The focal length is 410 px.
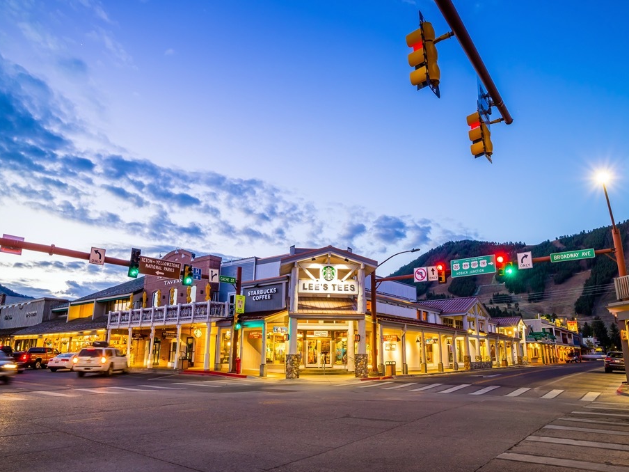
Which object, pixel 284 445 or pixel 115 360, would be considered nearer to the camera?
pixel 284 445

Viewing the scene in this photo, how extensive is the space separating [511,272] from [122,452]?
20715mm

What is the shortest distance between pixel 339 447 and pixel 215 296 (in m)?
33.5

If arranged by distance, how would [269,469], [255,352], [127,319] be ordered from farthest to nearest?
[127,319], [255,352], [269,469]

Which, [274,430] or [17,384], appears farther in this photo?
[17,384]

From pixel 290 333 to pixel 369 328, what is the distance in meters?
6.39

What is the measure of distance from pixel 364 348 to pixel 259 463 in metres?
24.5

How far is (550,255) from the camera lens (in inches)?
902

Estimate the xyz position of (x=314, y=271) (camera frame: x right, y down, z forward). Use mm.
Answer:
(89, 2814, 32046)

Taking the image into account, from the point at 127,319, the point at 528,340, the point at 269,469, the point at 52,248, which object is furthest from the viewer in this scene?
the point at 528,340

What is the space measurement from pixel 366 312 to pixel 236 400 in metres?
18.4

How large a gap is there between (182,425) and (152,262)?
15.5 meters

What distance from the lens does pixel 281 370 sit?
112ft

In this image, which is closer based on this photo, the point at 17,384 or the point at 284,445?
the point at 284,445

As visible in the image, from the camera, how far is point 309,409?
41.6 feet

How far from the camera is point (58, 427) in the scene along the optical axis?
9704 mm

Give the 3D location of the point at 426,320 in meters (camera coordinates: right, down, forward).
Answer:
(13.60, 10.29, 48.72)

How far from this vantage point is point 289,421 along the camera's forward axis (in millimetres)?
10467

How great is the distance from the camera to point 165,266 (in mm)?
24671

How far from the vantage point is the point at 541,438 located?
26.8ft

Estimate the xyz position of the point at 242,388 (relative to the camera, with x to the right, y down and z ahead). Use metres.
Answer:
(-3.60, 7.75, 20.90)

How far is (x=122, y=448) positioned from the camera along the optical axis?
7639 millimetres

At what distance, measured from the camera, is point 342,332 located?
33.7 m
